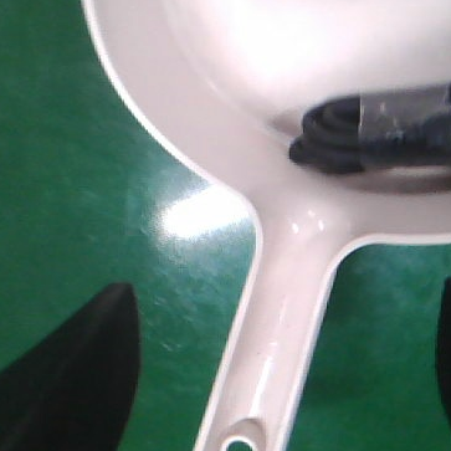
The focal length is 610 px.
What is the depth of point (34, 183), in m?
0.312
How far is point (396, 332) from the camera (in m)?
0.283
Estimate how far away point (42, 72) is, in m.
0.299
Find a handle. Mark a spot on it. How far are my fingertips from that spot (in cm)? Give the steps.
Where the fingertips would meet: at (291, 320), depth ≈ 12.0 cm
Handle: at (255, 394), depth ≈ 21.9 cm
Forward = object depth - fingertip depth = 21.9 - 12.0 = 9.9 cm
Right of the fingertips ≈ -1.3 cm
Down from the fingertips ≈ 5.1 cm
Distance = √(forward² + right² + down²) = √(9.9² + (-1.3)² + 5.1²) = 11.2 cm
